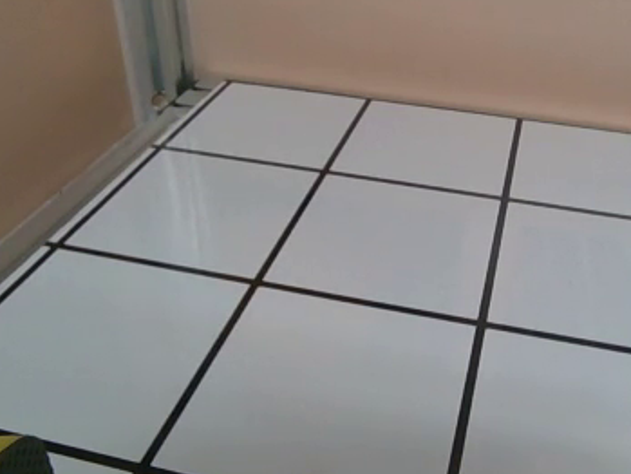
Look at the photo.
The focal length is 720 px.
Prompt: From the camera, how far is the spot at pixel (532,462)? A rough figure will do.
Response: 24 cm.

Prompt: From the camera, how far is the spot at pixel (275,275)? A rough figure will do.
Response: 32 cm.

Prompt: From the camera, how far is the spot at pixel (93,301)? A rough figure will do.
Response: 31 cm.

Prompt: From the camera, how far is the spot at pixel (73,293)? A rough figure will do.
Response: 32 cm.

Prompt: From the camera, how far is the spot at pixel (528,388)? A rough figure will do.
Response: 26 cm.

